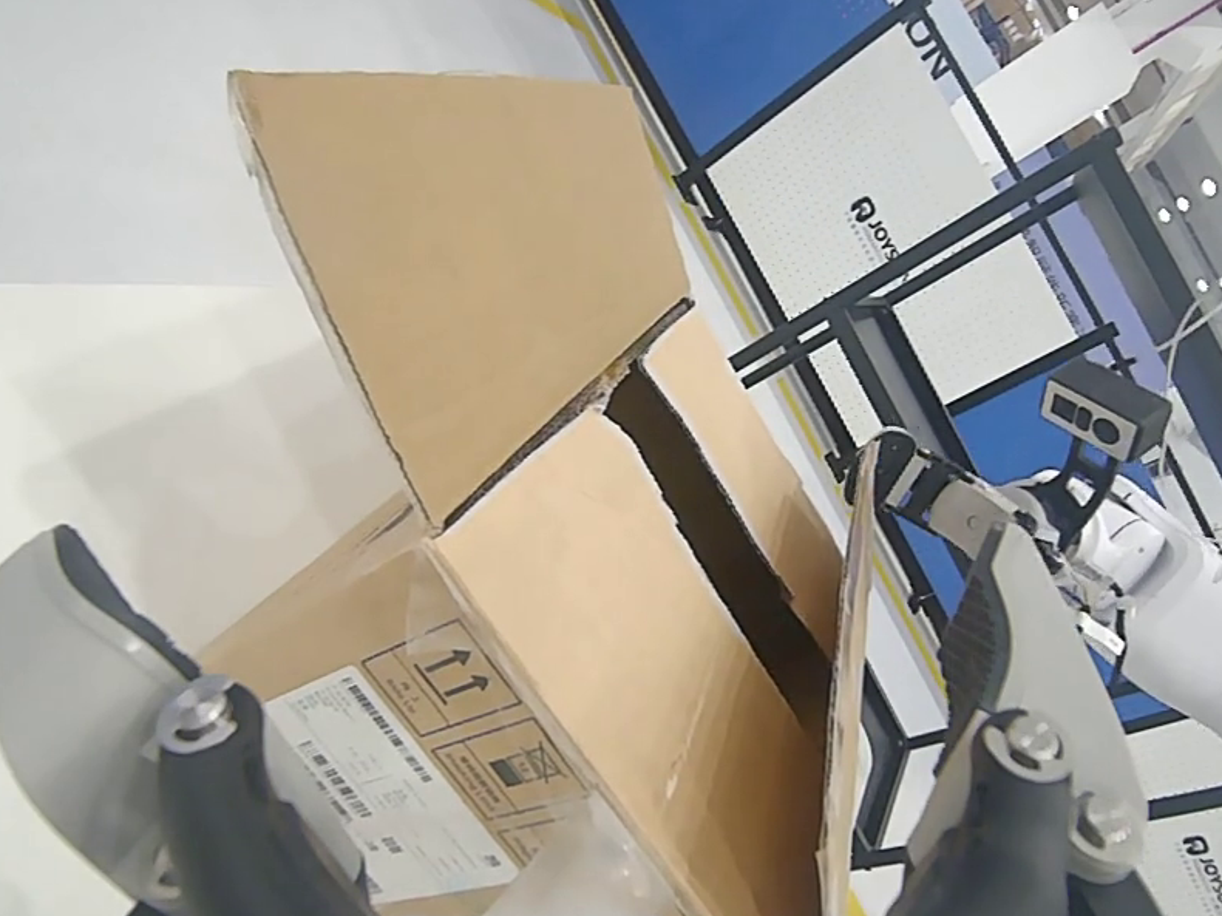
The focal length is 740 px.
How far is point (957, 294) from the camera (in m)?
2.883
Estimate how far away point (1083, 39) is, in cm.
426.7
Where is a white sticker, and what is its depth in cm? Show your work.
Pixel: (420, 842)
Endpoints: (289, 694), (455, 894)
Size in pixels = √((455 − 289)² + (894 − 694)²) = 260 px
Real size ≈ 9.5 cm
Distance from the camera = focal length × real size ÷ size in pixels = 740 × 9.5 ÷ 260 = 27.0 cm
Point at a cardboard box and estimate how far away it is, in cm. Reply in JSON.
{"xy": [600, 587], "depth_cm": 24.4}
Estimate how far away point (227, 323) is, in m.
0.372
